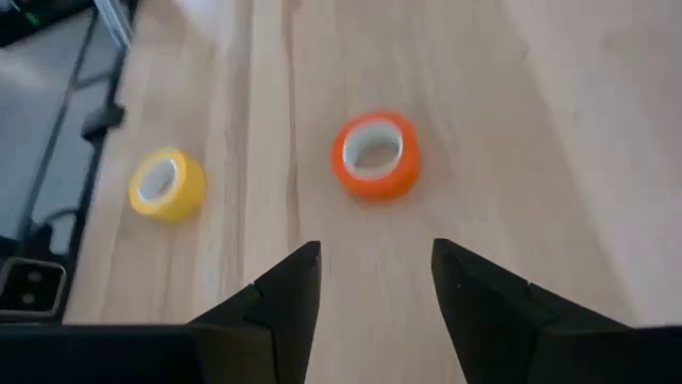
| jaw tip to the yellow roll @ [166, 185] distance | 0.25 m |
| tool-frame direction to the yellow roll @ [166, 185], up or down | Down |
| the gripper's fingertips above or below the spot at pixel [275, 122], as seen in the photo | Below |
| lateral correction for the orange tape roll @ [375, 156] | Right |
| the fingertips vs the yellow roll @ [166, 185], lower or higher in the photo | Lower |
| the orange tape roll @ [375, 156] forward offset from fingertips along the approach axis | 0.15 m |
